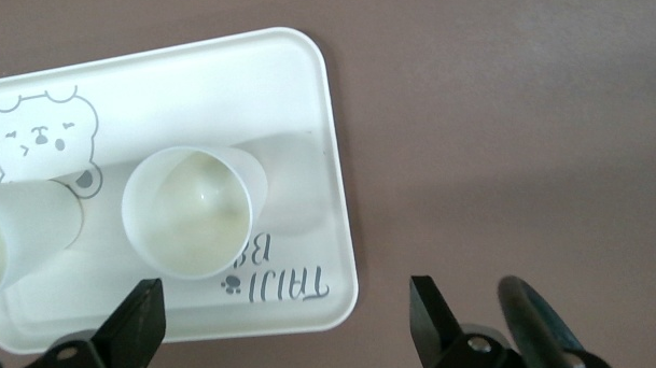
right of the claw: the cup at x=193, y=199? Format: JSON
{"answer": false}

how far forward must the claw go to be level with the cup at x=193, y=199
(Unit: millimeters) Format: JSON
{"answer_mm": 155}

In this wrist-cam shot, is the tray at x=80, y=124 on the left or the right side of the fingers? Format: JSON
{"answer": "left"}

